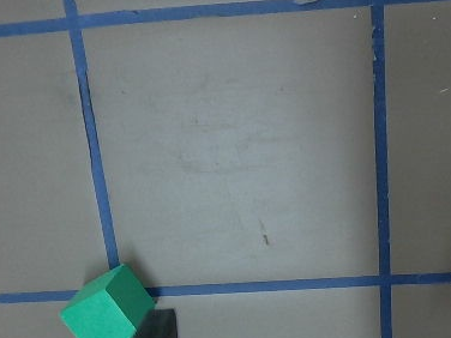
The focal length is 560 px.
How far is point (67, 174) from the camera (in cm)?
47.7
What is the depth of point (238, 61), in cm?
44.7
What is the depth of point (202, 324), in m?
0.513
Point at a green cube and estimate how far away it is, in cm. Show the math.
Position in the image: (102, 314)
Endpoints: (76, 337), (141, 285)
Size in the image = √((141 - 76)² + (337 - 285)²) = 83 px
Actual size ≈ 6.7 cm
Distance = focal length × actual size / size in the image = 560 × 6.7 / 83 = 45.2 cm
